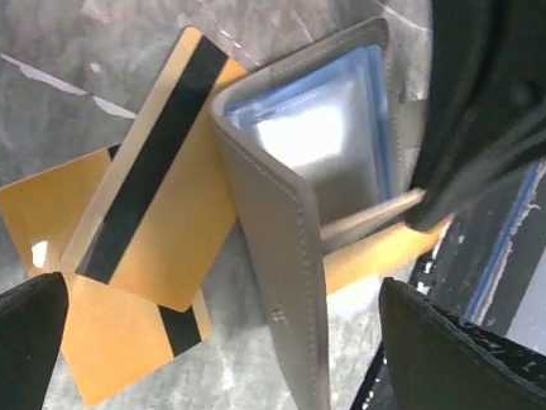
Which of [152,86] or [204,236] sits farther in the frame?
[204,236]

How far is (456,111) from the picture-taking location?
15.9 cm

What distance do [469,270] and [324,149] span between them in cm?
15.2

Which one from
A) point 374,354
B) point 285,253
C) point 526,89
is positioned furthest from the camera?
point 374,354

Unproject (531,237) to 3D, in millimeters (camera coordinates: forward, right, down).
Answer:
(352, 163, 21)

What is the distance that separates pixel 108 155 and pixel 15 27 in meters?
0.044

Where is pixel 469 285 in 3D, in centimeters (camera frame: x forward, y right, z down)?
(32.6, 11.5, 4.8)

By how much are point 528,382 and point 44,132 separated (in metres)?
0.134

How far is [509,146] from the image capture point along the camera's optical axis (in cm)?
16.8

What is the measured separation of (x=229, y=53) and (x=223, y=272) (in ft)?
0.263

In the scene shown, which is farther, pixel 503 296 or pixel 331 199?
pixel 503 296

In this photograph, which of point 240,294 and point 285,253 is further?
point 240,294

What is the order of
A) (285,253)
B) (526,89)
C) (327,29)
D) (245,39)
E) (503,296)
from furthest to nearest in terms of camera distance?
(503,296) → (327,29) → (245,39) → (285,253) → (526,89)

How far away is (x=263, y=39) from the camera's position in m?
0.191

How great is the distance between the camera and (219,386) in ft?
0.734

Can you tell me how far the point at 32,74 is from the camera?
0.147m

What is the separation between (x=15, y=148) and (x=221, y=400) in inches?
5.31

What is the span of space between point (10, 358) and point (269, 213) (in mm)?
78

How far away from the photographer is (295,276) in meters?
0.154

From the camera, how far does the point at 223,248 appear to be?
0.671 ft

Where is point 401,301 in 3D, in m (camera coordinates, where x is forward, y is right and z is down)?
(0.130, 0.030, 0.023)

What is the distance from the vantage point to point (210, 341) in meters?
0.214

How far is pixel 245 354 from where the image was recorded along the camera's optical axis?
0.229 meters
